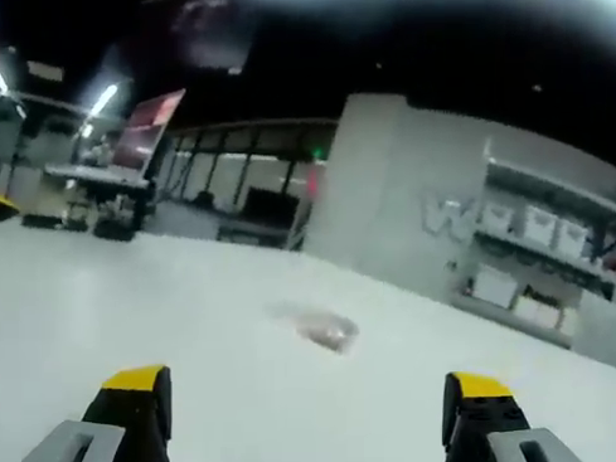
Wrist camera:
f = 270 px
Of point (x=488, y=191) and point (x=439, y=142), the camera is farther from point (x=439, y=142).
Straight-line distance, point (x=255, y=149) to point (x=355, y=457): 4.58 meters.
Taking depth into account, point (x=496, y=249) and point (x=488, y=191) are 0.56 meters apart.
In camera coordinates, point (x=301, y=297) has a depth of 0.50 meters.
